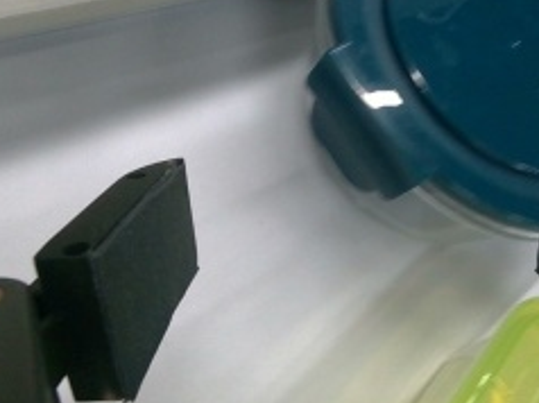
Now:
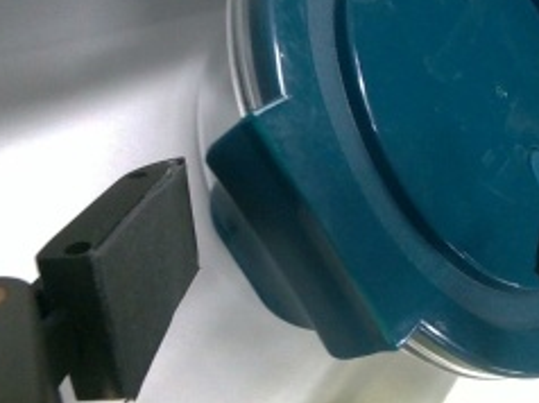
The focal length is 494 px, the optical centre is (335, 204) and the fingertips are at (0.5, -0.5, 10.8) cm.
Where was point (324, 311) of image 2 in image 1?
[380, 171]
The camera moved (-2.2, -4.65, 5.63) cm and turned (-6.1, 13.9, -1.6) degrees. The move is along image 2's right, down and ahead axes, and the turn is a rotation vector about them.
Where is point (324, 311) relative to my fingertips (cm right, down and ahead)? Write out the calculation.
Same point in image 1: (380, 171)
Lens distortion: small
Without the rotation = (380, 171) rotated by (6.1, -13.9, 1.6) degrees = (261, 117)
Shift in y = 117 - 311 = -194 px
Pixels from centre = 117 - 204 = -87 px
Depth = (focal length × move down - pixels from centre × move ahead) / shift = (494 × (-4.65) - (-87) × 5.63) / (-194) = (-2297.1 - (-489.81)) / (-194) = -1807.29 / (-194) = 9.3 cm
Right of the camera = (x - centre x) × depth / focal length = (324 - 335) × 9.3 / 494 = -0.2 cm
Down from the camera = (y - centre y) × depth / focal length = (311 - 204) × 9.3 / 494 = 2.0 cm
Offset = (right, down, depth) - fingertips = (-0.2, 2.0, 9.3) - (0.5, -0.5, 10.8) = (-0.7, 2.5, -1.5) cm
Between the fingers? no
